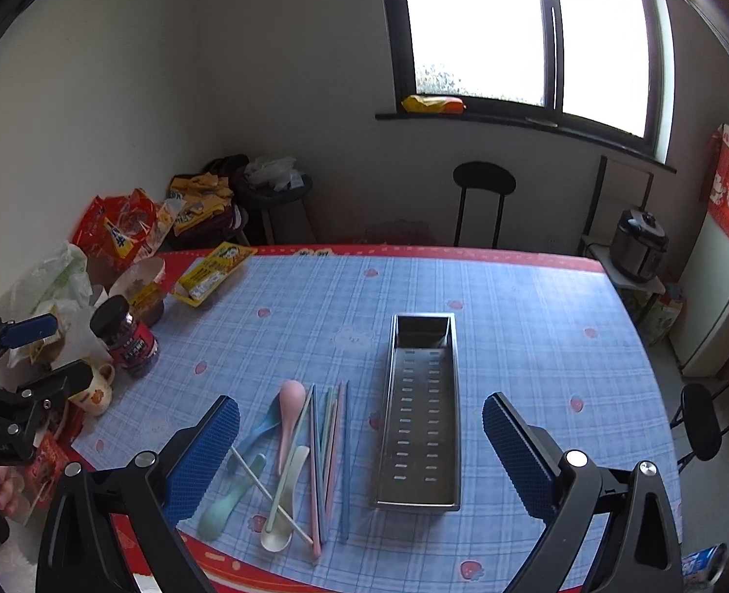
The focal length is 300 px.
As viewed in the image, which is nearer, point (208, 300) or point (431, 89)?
point (208, 300)

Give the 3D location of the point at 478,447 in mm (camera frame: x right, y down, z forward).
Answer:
(146, 189, 327)

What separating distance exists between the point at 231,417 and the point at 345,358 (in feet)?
1.189

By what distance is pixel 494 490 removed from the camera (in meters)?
0.281

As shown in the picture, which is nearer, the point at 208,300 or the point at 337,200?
the point at 208,300

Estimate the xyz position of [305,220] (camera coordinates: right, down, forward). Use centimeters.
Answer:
(-28.5, -36.9, 141.2)

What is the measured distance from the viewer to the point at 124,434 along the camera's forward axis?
35.7cm

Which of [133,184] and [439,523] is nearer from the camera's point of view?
[439,523]

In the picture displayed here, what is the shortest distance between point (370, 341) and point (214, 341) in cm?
29.3

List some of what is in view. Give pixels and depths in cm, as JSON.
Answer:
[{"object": "pink spoon", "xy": [290, 411], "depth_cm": 37.6}, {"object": "white spoon", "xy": [285, 498], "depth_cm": 28.6}, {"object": "dark jar", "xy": [127, 339], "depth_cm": 40.8}, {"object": "green spoon", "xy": [226, 503], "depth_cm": 29.1}, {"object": "empty perforated steel tray", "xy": [424, 415], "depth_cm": 37.2}, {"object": "blue spoon", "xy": [259, 432], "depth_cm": 35.6}]

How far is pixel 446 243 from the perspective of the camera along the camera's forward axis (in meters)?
1.416

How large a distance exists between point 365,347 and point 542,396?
286 millimetres

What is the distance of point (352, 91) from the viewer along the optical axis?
1024 millimetres

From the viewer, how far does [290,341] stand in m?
0.493

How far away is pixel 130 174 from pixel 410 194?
1153 millimetres

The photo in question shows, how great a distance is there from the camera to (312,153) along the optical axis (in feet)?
4.010

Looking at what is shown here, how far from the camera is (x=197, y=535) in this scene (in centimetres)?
25.0

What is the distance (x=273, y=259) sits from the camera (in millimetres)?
688
